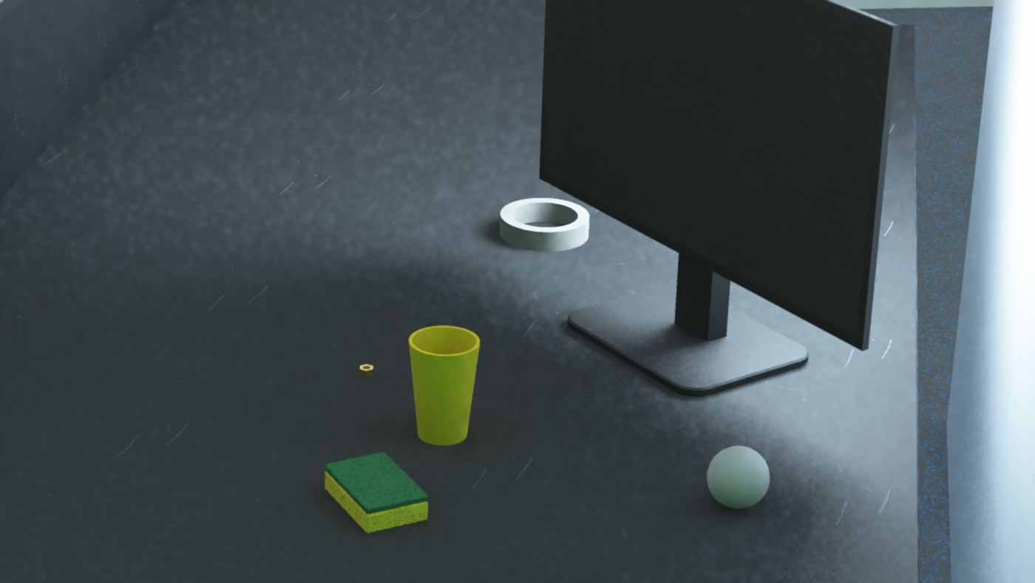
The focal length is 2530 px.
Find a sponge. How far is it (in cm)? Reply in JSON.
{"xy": [375, 492], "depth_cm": 225.3}
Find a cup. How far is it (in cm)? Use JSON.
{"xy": [443, 382], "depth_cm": 236.1}
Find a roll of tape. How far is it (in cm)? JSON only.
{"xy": [542, 235], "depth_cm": 282.3}
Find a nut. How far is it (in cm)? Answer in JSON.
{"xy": [366, 370], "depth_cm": 252.4}
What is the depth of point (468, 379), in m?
2.37
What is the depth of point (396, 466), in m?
2.30
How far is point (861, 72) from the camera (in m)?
2.31
